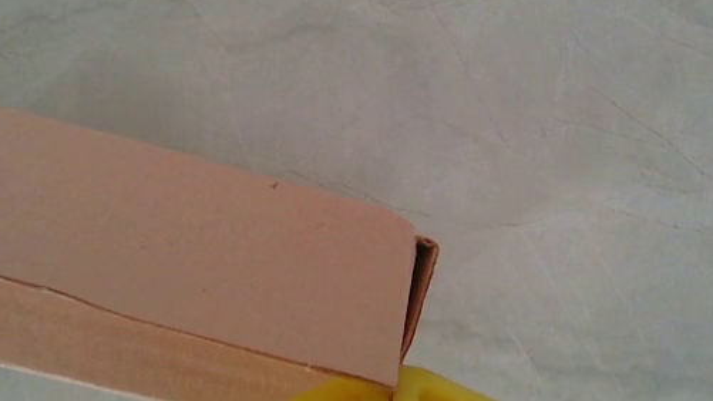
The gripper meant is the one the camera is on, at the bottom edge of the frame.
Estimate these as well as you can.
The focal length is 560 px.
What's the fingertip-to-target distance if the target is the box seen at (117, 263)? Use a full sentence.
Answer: The box seen at (117, 263) is located 4.8cm from the end effector's fingertips.
